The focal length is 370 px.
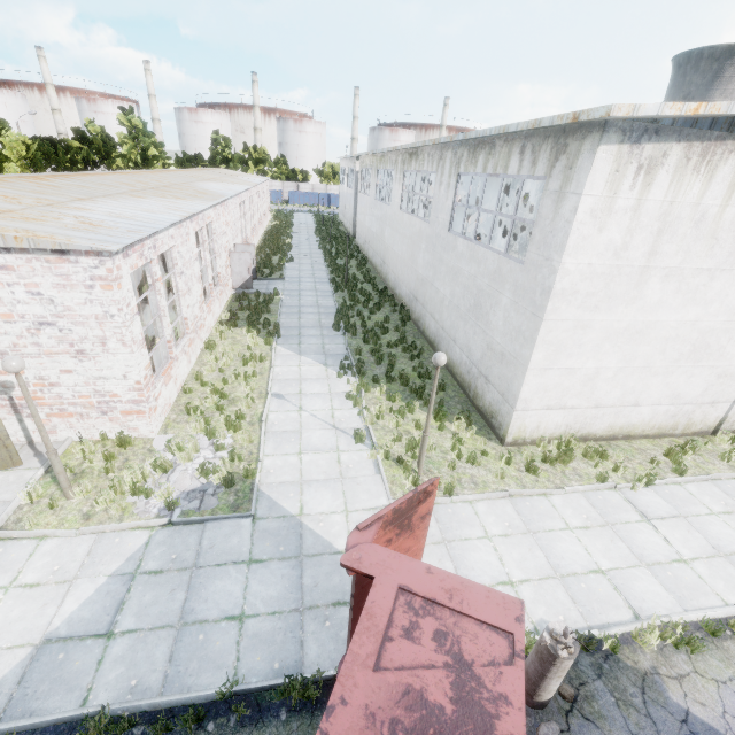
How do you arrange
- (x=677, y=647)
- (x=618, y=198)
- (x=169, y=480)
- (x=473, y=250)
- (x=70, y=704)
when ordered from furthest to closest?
1. (x=473, y=250)
2. (x=169, y=480)
3. (x=618, y=198)
4. (x=677, y=647)
5. (x=70, y=704)

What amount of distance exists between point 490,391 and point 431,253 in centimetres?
772

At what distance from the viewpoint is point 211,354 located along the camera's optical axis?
13781 mm

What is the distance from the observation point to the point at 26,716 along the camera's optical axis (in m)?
4.98

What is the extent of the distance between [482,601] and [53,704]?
20.2ft

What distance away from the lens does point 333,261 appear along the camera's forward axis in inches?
1152

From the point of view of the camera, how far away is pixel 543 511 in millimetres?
8711

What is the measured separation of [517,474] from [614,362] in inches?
158

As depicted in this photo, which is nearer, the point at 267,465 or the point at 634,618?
the point at 634,618

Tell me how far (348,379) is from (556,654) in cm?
938

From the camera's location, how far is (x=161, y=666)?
5.56 meters

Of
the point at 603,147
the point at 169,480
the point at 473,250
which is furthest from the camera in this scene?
the point at 473,250

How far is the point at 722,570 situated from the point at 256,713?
935 cm

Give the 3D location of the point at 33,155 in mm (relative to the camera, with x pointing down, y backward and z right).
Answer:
(-16756, -29062, -26383)

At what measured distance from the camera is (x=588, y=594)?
7.02 metres

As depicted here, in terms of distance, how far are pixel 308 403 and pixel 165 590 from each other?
6.34 m

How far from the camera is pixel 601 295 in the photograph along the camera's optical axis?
880 cm

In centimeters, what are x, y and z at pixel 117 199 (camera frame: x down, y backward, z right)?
(-587, -1281, -871)

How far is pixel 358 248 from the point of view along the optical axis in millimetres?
35219

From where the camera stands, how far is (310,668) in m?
5.67

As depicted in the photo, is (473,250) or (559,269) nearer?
(559,269)

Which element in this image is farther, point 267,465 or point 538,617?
point 267,465

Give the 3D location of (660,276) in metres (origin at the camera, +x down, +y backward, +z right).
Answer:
(-2.19, -8.81, 7.04)
